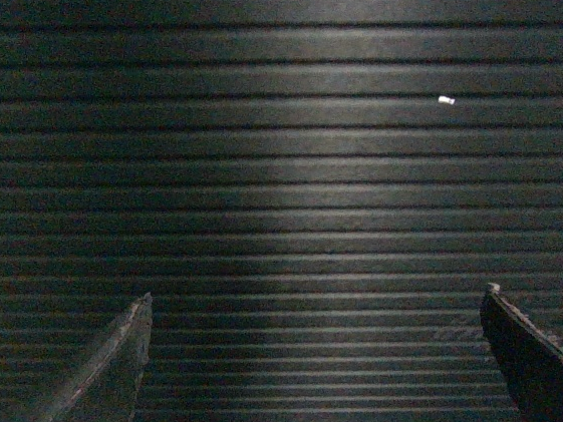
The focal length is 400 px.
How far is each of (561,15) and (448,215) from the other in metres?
0.148

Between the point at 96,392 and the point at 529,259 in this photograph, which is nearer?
the point at 96,392

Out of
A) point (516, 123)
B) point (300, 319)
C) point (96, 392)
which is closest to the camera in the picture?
point (96, 392)

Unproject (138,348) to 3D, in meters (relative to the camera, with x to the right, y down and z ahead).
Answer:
(-0.032, 0.031, 0.088)

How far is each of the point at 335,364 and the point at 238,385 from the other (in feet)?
0.351

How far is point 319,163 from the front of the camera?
0.297 meters

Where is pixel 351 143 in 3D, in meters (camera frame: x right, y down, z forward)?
(0.051, -0.048, 0.291)

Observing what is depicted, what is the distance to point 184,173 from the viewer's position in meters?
0.297

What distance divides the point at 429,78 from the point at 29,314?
38.8cm

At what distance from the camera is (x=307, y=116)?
0.917ft

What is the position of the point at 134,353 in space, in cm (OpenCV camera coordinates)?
(-3.2, 3.1, 8.7)

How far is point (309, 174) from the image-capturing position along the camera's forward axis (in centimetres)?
30.1

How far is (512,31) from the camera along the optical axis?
0.257 m

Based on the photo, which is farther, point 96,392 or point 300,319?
point 300,319

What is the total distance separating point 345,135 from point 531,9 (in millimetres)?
134

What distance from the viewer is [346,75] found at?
0.268 meters

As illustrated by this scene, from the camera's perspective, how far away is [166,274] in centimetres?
34.1

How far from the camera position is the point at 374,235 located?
1.086 ft

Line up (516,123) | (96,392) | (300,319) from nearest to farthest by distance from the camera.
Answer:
1. (96,392)
2. (516,123)
3. (300,319)

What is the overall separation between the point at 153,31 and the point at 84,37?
4.3 cm

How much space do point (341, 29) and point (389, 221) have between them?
150mm

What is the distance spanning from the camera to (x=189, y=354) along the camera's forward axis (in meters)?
0.395
